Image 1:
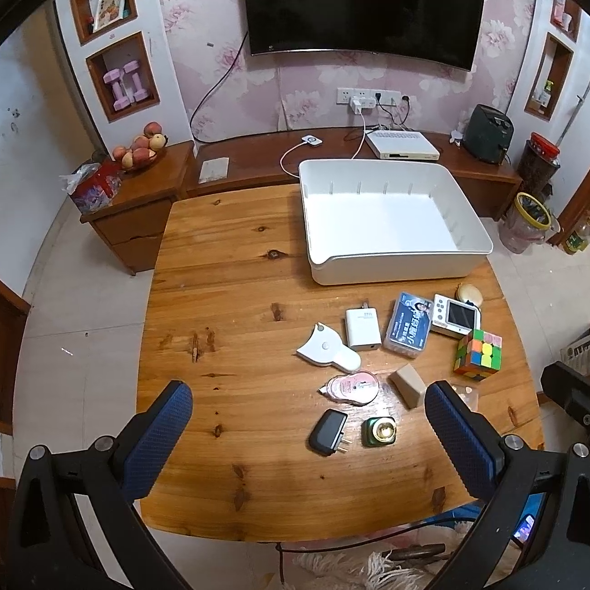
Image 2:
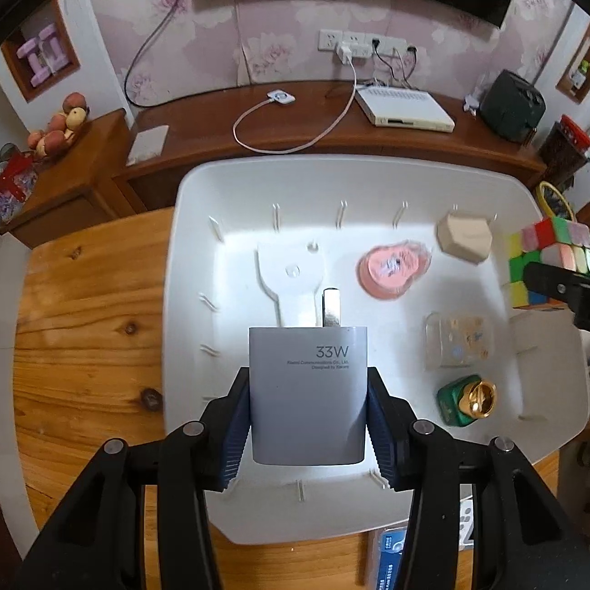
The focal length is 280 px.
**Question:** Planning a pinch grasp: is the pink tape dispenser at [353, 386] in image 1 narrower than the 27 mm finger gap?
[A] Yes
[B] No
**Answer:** [B]

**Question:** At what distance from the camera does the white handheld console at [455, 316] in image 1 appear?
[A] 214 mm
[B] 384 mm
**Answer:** [B]

